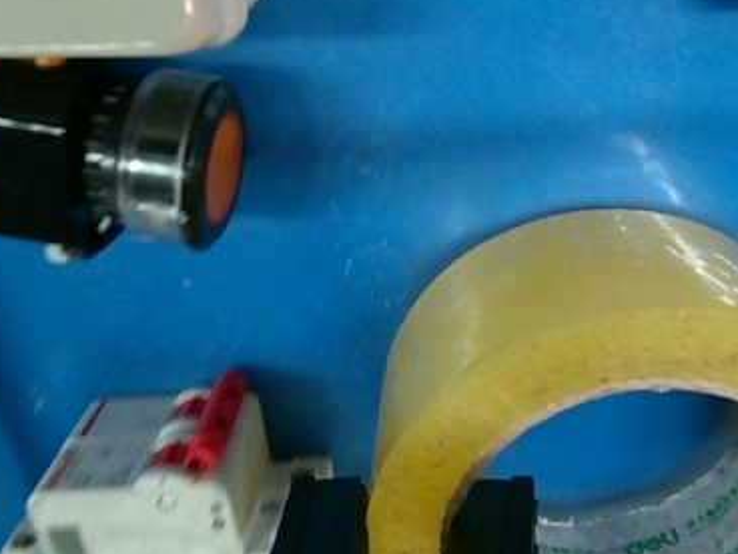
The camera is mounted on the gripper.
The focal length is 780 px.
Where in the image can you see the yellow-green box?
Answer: I'd need a view that shows the yellow-green box, and this one doesn't.
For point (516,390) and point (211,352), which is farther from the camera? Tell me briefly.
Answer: Point (211,352).
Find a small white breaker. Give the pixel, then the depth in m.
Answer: (155,494), 0.179 m
